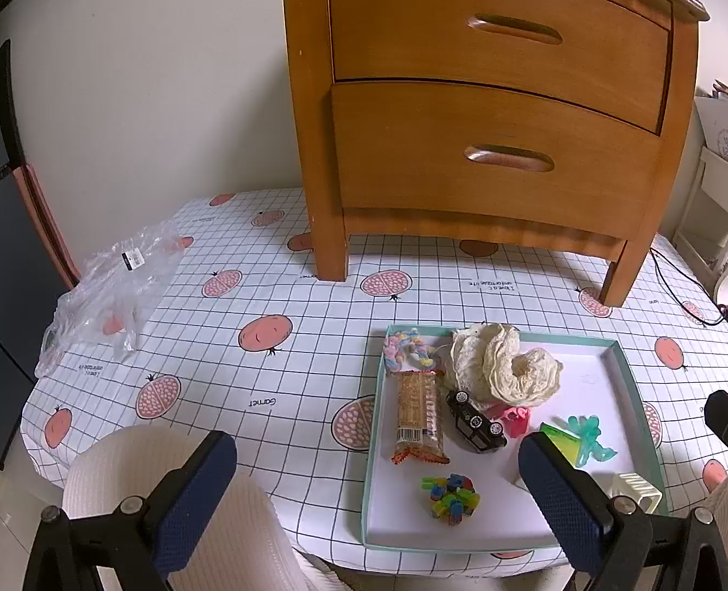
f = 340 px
Give a pixel on a checked tablecloth, and its distance along the optical axis in inches.
[269, 389], 13.0 inches

What's the z-distance of pixel [374, 153] from the camera in inches? Number only.
13.0

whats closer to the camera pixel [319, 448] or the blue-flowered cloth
No blue-flowered cloth visible

Estimate the camera's range to pixel [541, 565]. [inches] Number only.
7.1

Could you work out the distance between the snack bar at [419, 424] and pixel [276, 163] in inches? Number only.
25.9

distance camera the black toy car
[inches] Number only.
10.5

Point to the candy packet, then give the depth in inches.
[410, 348], 13.8 inches

